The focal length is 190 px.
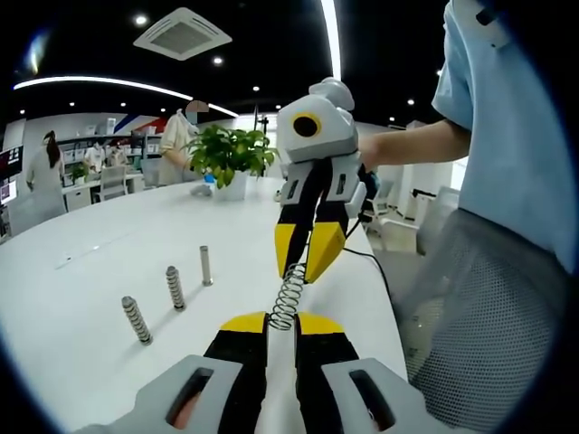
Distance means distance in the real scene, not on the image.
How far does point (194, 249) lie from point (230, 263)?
0.09m

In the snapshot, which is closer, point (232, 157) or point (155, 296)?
point (155, 296)

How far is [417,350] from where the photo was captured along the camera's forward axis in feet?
0.51

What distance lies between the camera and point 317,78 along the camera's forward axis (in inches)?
123.25

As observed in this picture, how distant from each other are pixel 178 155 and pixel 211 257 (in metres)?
1.19

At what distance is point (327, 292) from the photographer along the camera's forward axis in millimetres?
258

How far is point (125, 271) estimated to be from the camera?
230 millimetres

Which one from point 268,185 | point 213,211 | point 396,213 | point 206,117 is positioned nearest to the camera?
point 213,211

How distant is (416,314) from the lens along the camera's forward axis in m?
0.19

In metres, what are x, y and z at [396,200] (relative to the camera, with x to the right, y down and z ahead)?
(2.923, -0.636, 4.359)

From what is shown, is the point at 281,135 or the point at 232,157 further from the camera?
the point at 232,157

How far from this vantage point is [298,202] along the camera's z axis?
174mm

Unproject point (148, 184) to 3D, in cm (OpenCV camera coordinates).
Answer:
(-167.7, -49.1, 189.9)

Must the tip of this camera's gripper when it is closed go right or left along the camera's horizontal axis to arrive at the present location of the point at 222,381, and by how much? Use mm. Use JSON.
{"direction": "left", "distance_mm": 24}

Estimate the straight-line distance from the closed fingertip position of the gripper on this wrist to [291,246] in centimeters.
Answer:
5.6

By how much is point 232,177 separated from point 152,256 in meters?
0.48

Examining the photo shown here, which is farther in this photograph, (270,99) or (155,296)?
(270,99)

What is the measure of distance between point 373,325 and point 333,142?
21.2 cm

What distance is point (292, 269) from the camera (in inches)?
5.63

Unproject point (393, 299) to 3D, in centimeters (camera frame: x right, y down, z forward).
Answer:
(16.2, 11.1, 23.5)

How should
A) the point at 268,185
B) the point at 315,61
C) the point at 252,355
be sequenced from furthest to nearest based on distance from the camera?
the point at 315,61, the point at 268,185, the point at 252,355

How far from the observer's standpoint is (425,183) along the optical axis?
340.5 centimetres

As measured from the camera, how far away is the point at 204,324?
0.18 meters

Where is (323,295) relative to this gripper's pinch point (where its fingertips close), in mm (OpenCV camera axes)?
(51, 40, 135)

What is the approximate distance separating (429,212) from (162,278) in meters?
1.37

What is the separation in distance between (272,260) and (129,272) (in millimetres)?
255

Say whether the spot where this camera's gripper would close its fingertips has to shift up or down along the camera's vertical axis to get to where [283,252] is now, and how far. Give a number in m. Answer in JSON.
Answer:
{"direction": "up", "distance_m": 0.036}
